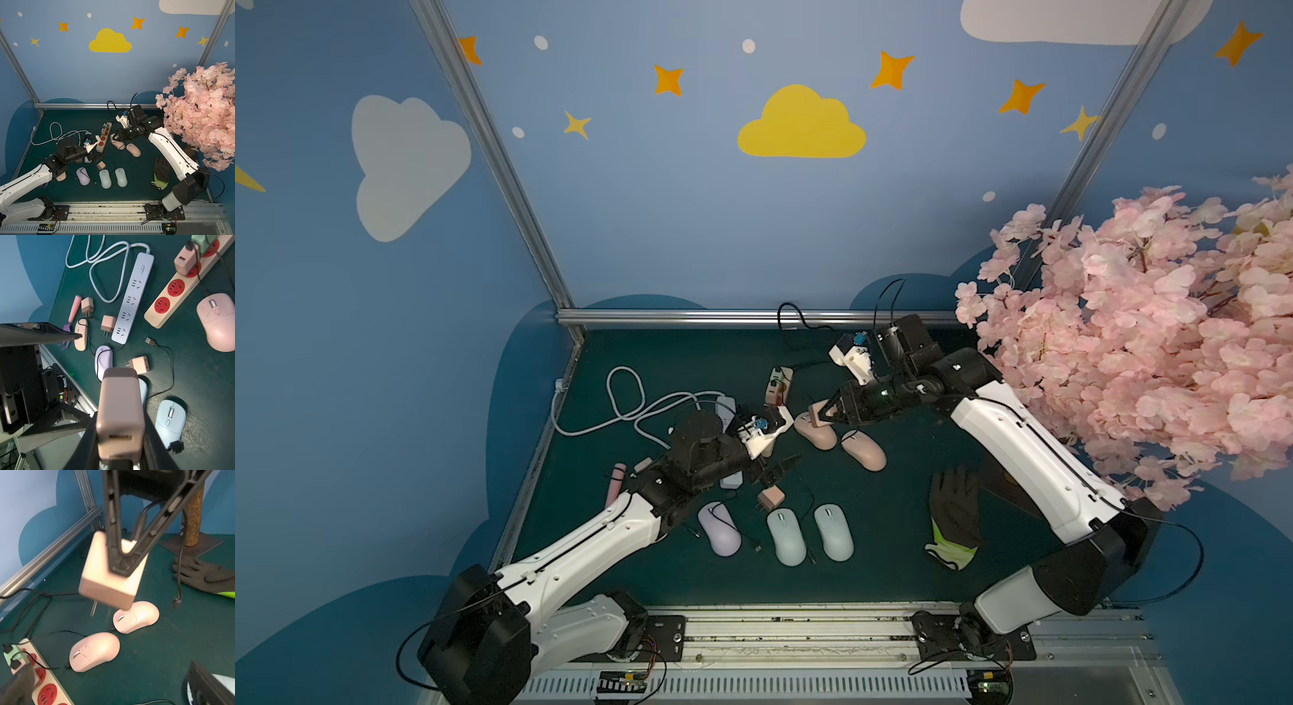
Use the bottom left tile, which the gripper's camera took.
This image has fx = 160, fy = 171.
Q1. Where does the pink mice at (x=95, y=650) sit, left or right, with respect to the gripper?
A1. left

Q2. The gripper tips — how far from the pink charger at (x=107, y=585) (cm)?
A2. 4.4 centimetres

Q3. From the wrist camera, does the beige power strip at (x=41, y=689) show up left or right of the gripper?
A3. left

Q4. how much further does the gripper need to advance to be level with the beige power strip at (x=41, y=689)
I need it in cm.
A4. 10.9 centimetres

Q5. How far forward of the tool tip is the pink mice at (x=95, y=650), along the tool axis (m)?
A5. 0.154 metres

